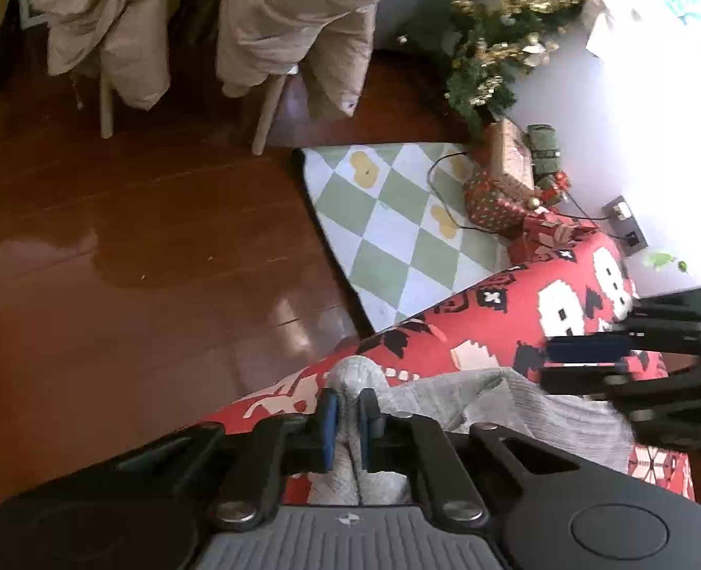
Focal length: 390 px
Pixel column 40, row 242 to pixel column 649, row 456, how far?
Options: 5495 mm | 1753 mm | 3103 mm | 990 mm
990 mm
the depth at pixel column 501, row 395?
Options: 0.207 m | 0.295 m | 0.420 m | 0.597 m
0.207 m
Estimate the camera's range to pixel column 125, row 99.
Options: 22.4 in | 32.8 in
22.4 in
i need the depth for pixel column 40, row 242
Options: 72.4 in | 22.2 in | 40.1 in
22.2 in
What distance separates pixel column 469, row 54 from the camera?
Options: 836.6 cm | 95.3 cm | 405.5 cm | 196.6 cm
95.3 cm
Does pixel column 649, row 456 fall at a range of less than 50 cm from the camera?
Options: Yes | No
Yes
